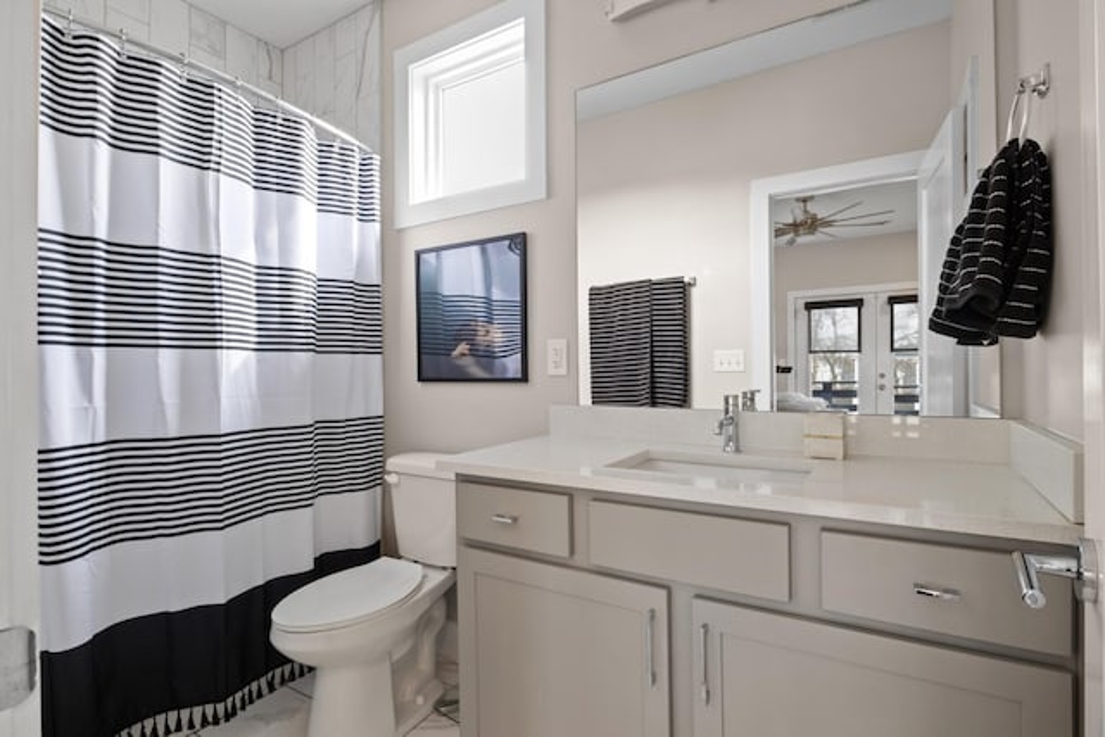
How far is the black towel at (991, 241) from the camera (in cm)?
103.6
